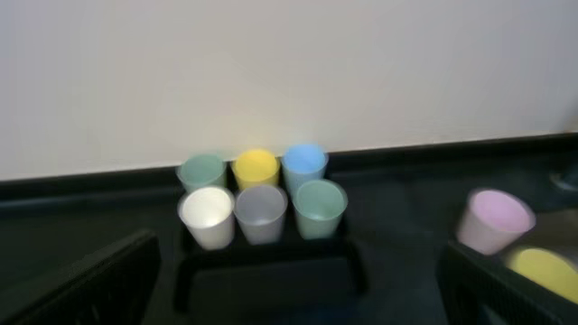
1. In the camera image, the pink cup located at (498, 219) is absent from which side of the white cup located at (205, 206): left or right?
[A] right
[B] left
[B] left
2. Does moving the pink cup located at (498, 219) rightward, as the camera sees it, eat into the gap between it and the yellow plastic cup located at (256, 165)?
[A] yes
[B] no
[B] no
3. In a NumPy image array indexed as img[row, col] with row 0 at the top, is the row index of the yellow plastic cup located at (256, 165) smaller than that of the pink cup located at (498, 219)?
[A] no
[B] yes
[B] yes
